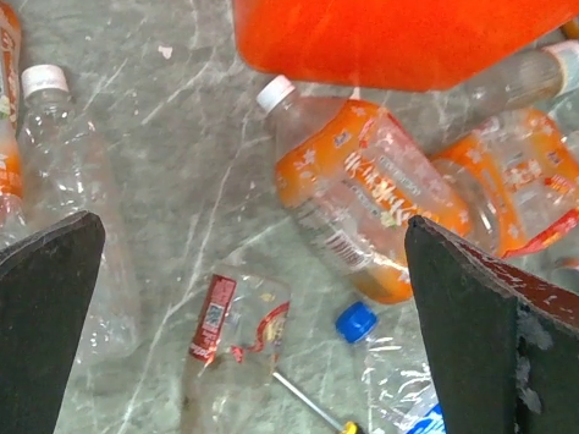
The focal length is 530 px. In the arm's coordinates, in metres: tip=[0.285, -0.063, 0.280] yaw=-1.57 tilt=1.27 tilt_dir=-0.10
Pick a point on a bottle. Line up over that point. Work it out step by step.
Bottle: pixel (237, 341)
Going straight down, the gripper lands at: (146, 309)
Gap right in the picture ~ 0.055 m
Gap up in the picture ~ -0.022 m
Picture right, in the arm's axes = (cos(yaw), sin(yaw)) = (cos(-1.57), sin(-1.57)) = (0.001, -1.000)
Picture up, in the arm's axes = (-sin(yaw), cos(yaw)) = (1.000, 0.001)
Move = gap right * picture right + gap up * picture up = 0.055 * (0.001, -1.000) + (-0.022) * (1.000, 0.001) = (-0.022, -0.055) m
New position = tip + move = (0.285, -0.063) + (-0.022, -0.055) = (0.263, -0.118) m
Length of the move = sqrt((-0.022)**2 + (-0.055)**2) = 0.059 m
Lined up before moving (within 0.02 m)? 0.059 >= 0.02, so no
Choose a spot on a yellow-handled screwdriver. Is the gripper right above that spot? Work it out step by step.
Yellow-handled screwdriver: pixel (348, 428)
Going straight down, the gripper lands at: (146, 309)
Gap right in the picture ~ 0.152 m
Gap up in the picture ~ -0.079 m
Picture right, in the arm's axes = (cos(yaw), sin(yaw)) = (cos(-1.57), sin(-1.57)) = (0.001, -1.000)
Picture up, in the arm's axes = (-sin(yaw), cos(yaw)) = (1.000, 0.001)
Move = gap right * picture right + gap up * picture up = 0.152 * (0.001, -1.000) + (-0.079) * (1.000, 0.001) = (-0.079, -0.152) m
New position = tip + move = (0.285, -0.063) + (-0.079, -0.152) = (0.206, -0.215) m
Length of the move = sqrt((-0.079)**2 + (-0.152)**2) = 0.171 m
Lined up (within 0.02 m)? 0.171 >= 0.02, so no
